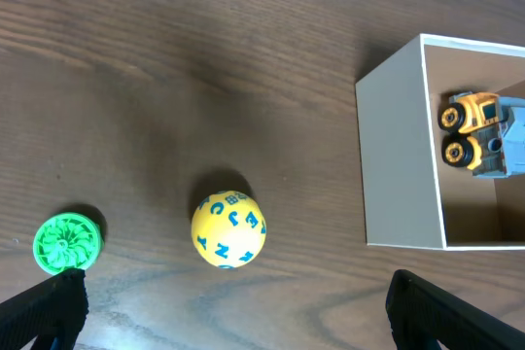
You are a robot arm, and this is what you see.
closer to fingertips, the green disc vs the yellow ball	the yellow ball
